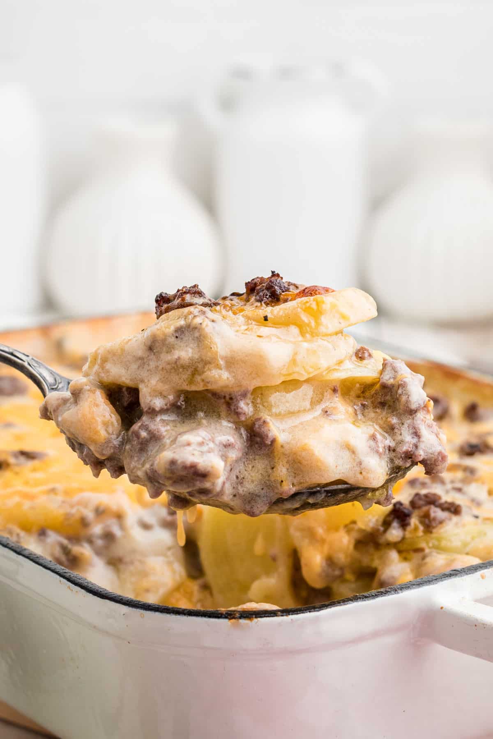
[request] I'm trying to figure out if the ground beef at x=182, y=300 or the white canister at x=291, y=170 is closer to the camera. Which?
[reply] I'd say the ground beef.
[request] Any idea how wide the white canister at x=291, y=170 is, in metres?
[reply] roughly 0.104 m
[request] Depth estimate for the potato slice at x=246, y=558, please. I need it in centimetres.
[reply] About 48.5 cm from the camera.
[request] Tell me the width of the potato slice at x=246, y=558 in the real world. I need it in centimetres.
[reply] 4.4 cm, roughly.
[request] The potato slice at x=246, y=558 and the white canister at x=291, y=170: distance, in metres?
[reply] Close to 0.545 m.
